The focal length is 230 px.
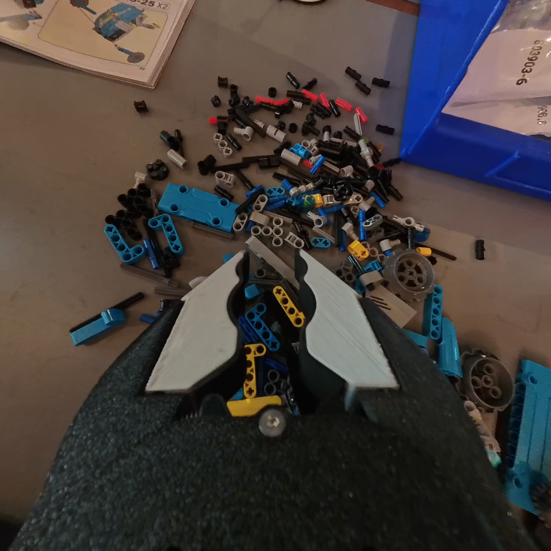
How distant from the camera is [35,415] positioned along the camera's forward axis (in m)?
0.137

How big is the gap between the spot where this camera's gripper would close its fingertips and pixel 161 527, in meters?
0.129

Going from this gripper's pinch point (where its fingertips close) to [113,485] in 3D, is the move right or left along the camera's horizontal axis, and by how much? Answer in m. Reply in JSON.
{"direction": "left", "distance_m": 0.029}

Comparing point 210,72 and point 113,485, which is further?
point 210,72

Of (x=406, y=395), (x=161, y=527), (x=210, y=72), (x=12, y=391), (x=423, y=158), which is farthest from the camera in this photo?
(x=210, y=72)

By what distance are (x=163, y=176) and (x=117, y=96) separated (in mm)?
91

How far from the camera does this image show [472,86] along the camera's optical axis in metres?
0.164

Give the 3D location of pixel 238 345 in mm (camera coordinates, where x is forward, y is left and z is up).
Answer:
(74, 12, -23)

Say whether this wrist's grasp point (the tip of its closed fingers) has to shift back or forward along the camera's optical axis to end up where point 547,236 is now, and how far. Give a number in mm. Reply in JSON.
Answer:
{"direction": "forward", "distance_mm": 46}

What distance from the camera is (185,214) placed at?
169mm

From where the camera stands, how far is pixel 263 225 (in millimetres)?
174

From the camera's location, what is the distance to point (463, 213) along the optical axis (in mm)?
197

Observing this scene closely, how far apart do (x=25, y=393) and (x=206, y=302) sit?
146 mm

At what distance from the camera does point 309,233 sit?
7.11 inches

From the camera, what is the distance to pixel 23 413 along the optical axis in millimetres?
137

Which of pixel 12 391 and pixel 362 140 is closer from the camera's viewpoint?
pixel 12 391

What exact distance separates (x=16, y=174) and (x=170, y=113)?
0.405 feet

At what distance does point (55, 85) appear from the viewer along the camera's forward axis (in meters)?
0.194

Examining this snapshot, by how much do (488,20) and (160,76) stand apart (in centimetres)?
23.2

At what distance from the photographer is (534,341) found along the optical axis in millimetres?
174

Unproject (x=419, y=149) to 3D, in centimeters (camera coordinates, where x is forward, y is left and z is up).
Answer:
(16.9, -10.5, 9.2)

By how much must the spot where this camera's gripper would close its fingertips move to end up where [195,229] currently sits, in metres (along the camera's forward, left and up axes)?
(0.019, 0.058, 0.019)

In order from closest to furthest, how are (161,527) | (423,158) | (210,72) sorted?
(161,527), (423,158), (210,72)

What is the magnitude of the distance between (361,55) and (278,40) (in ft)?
0.277

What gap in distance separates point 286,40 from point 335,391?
31.3cm

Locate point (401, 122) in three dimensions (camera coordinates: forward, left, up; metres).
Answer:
(0.217, -0.119, 0.144)
